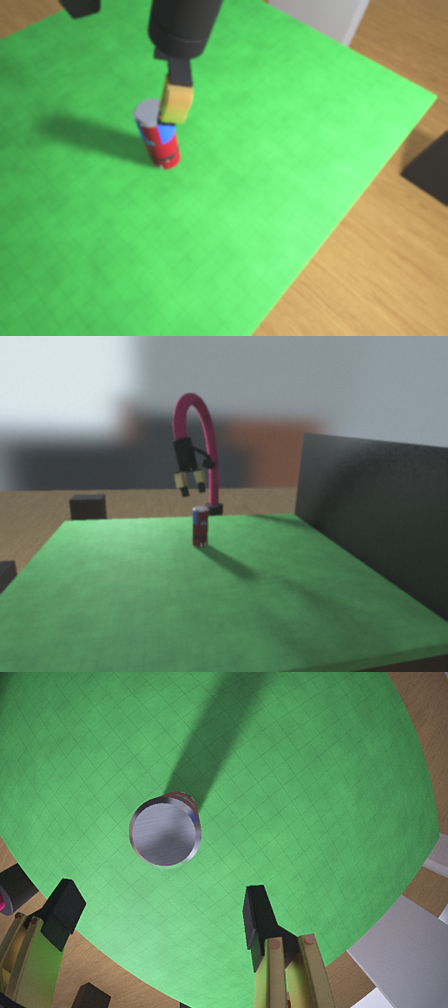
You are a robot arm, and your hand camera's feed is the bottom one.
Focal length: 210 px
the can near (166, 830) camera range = 5.4 inches
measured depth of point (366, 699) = 10.1 inches
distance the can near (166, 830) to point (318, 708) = 11.6 inches
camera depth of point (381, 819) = 12.7 inches
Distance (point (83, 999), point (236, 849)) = 86.8 inches
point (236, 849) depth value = 11.5 inches
